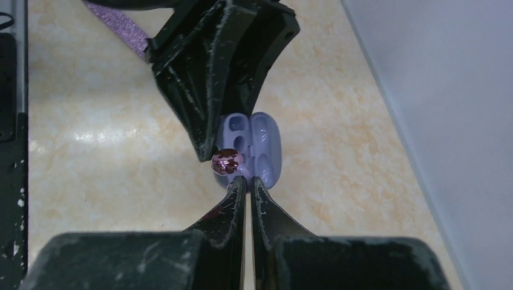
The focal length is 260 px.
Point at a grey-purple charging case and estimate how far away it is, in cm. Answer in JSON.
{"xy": [248, 135], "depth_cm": 20.3}
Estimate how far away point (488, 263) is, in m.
0.492
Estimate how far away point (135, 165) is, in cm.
43.1
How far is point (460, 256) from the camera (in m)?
0.531
